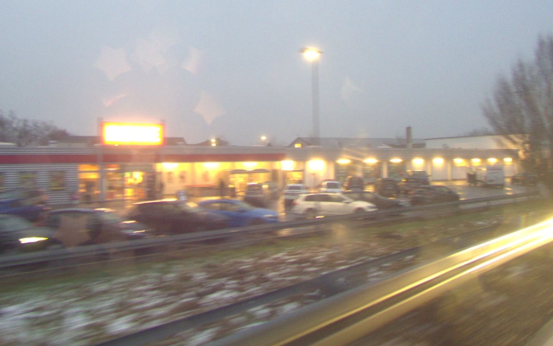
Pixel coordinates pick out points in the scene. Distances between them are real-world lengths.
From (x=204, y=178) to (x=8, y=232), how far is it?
31.6 m

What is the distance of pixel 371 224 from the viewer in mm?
22519

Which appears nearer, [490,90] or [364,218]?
[490,90]

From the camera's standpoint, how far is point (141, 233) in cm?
1538

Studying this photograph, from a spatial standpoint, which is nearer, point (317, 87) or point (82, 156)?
point (317, 87)

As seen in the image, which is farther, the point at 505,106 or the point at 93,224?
the point at 505,106

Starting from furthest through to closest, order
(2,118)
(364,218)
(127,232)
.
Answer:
(2,118) > (364,218) > (127,232)

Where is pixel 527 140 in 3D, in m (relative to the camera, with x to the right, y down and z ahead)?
(10.06, -1.31, 19.15)

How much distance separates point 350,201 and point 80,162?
23.7 meters

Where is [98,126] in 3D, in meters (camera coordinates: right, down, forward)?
(-15.11, -3.77, 35.20)

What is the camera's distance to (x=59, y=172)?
3429cm

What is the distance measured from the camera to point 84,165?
38.1 metres

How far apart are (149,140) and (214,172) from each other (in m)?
9.79

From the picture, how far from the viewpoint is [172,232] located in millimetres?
17493

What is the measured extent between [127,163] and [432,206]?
25051mm

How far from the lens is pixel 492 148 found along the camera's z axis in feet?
255

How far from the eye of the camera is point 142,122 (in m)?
37.5

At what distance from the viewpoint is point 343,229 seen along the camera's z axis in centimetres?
2111

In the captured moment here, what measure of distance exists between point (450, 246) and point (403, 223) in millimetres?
6007

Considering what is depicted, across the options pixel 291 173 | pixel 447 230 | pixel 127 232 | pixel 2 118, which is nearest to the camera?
pixel 127 232

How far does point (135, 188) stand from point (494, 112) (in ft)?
104

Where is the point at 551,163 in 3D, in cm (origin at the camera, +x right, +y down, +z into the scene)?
(1065, -39, 1867)

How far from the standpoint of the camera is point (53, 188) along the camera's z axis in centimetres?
3410
